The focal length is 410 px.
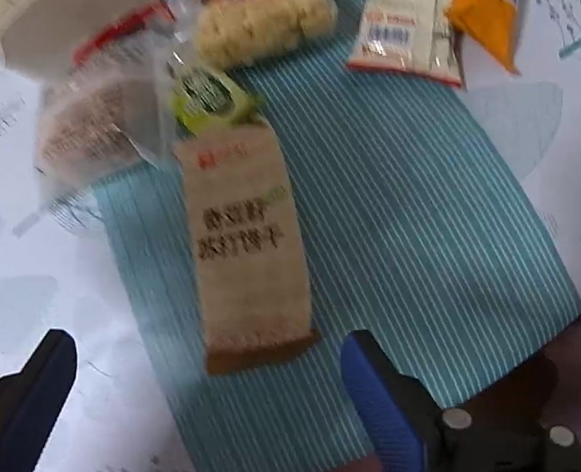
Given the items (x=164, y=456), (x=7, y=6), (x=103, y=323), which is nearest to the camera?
(x=164, y=456)

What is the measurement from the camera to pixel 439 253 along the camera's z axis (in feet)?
0.69

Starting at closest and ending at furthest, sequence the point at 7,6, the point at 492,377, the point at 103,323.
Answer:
the point at 492,377, the point at 103,323, the point at 7,6

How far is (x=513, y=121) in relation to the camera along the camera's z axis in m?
0.22

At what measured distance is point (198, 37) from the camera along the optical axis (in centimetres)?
23.3

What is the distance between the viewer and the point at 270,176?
0.699 feet

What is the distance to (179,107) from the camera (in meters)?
0.24

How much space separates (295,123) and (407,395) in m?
0.19

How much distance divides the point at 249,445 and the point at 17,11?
1.065 ft

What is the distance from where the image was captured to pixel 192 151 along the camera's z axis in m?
0.22

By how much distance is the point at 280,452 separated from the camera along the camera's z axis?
0.674 feet

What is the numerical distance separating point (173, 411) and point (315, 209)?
5.76 inches

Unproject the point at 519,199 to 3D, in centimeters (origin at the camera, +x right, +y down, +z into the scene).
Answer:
(13.3, -1.9, 20.7)

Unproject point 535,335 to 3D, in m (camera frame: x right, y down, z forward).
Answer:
(0.136, 0.053, 0.190)

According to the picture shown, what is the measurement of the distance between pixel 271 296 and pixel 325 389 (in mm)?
59

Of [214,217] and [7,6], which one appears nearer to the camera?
[214,217]

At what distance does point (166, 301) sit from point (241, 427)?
0.09 meters

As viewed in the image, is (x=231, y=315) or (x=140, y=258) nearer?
(x=231, y=315)

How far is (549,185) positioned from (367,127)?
11.7 cm

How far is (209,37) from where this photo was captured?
0.23 m

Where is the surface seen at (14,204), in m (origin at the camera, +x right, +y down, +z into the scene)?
(-0.231, -0.026, 0.288)

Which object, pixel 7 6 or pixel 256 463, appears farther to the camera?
pixel 7 6

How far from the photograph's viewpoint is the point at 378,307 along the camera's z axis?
213 mm
